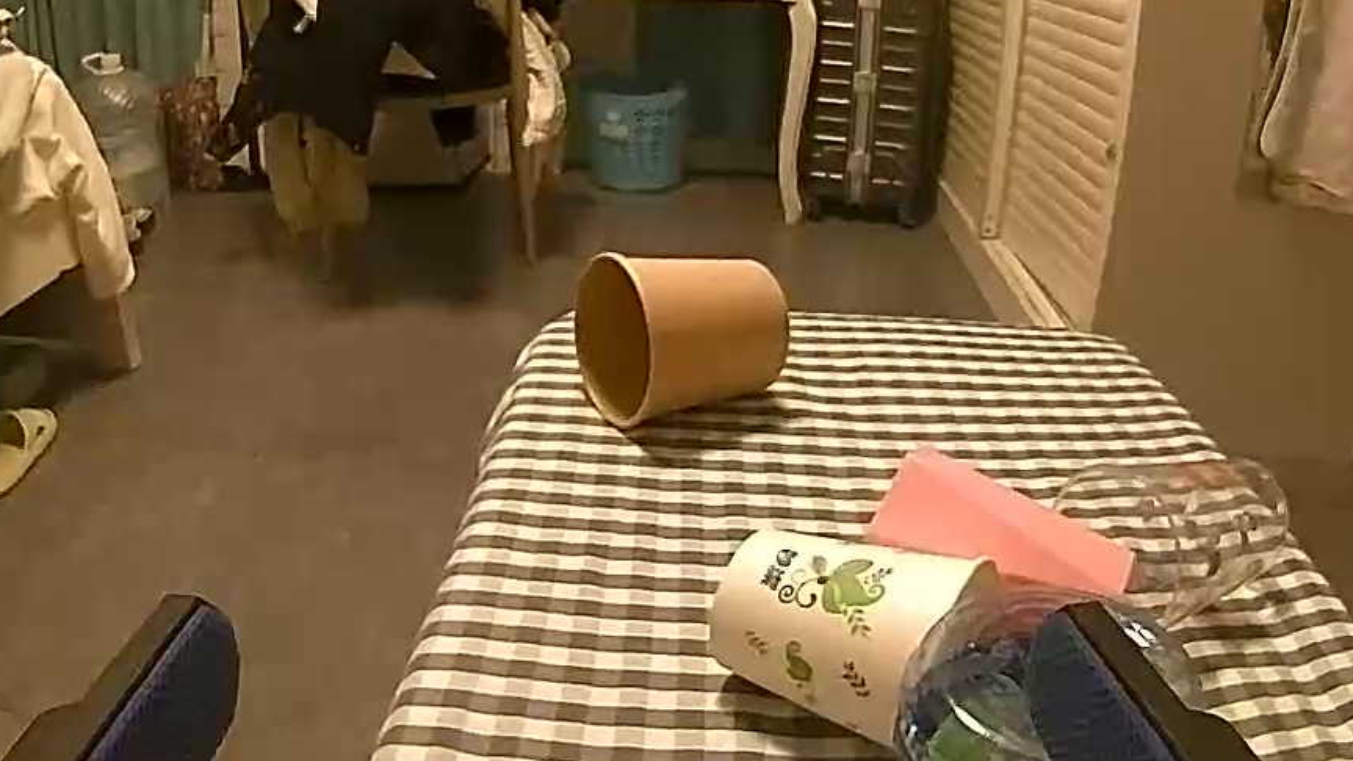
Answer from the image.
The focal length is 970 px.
(1) is the brown paper cup located at (680, 339) left or right of the pink cup located at (998, 523) in this picture?
A. left B. right
Solution: A
(2) Quick one: the brown paper cup located at (680, 339) narrower than 10 cm?
A. No B. Yes
Solution: B
(3) quick one: in the image, would the pink cup located at (998, 523) go down or up to get to the brown paper cup located at (680, 339)?
A. up B. down
Solution: A
(4) Ignoring horizontal offset, is the white floral paper cup located at (849, 628) down or up from the brown paper cup located at (680, 339) in the frame?
A. up B. down
Solution: B
(5) Moving the brown paper cup located at (680, 339) so it sits at the white floral paper cup located at (849, 628): farther from the camera, or closer to the camera?
A. closer B. farther
Solution: A
